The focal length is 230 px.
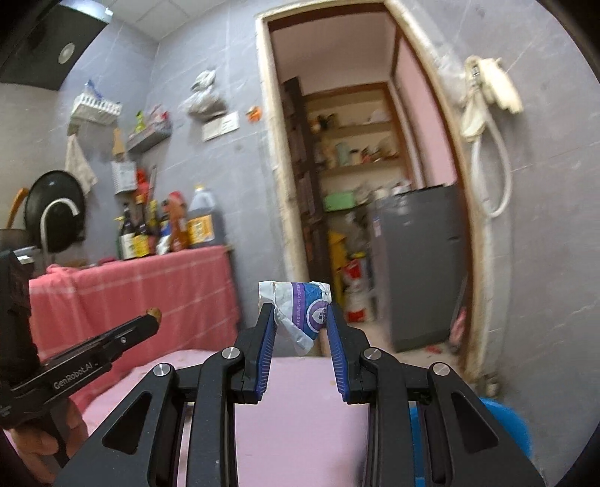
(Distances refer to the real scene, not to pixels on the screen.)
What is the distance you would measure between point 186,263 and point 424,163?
178.8 cm

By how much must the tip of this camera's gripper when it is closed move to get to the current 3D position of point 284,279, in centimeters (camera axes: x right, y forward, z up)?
(-4.9, 70.0, -7.1)

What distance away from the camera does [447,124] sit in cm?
66.8

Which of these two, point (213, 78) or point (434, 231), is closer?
point (213, 78)

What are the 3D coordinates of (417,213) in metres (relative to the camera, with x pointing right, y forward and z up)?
(0.588, 1.012, 0.179)

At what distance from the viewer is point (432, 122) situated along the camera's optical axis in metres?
1.13

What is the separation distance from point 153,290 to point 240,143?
0.63 meters

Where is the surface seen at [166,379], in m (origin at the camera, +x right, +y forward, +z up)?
(-0.045, 0.060, -0.044)

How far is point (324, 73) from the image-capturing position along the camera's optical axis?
1786 mm

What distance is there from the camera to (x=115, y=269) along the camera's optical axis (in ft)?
1.21

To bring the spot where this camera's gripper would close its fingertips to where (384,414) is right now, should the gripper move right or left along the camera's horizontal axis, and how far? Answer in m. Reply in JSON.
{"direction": "right", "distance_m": 0.023}

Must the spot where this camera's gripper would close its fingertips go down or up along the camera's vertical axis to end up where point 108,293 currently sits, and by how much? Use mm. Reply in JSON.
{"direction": "down", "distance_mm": 52}

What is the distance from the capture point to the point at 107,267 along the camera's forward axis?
0.35 m

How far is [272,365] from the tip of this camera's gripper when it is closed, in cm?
33.4

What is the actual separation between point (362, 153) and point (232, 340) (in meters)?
1.85

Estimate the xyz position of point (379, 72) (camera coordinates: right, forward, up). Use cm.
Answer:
(79.6, 165.3, 172.8)

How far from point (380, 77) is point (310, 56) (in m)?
0.70

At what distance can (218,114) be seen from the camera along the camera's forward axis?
812mm

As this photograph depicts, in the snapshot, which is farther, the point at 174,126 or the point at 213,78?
the point at 174,126

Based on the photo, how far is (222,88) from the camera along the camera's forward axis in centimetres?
80.7

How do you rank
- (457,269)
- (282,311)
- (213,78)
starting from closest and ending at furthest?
(282,311) → (213,78) → (457,269)

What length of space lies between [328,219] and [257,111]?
3.837 ft

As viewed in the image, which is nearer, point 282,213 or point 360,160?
point 282,213

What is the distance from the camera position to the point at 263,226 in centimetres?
82.5

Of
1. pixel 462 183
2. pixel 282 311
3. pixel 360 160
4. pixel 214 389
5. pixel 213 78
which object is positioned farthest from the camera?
pixel 360 160

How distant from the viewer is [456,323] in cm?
95.3

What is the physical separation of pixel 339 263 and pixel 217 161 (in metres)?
1.16
